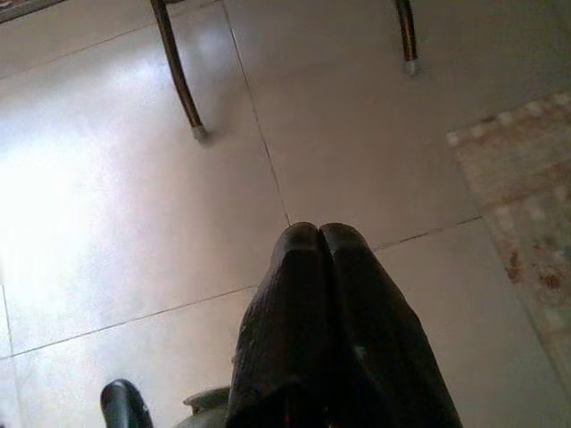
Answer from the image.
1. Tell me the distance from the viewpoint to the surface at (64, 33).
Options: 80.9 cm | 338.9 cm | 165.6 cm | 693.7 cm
80.9 cm
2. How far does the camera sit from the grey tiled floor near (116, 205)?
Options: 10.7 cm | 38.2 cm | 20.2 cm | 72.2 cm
72.2 cm
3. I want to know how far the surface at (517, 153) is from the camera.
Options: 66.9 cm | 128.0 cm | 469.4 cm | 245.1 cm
66.9 cm
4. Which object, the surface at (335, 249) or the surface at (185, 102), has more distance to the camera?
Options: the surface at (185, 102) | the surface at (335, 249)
the surface at (185, 102)
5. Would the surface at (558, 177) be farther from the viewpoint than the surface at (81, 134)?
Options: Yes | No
No
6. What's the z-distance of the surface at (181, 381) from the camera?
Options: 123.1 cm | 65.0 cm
65.0 cm
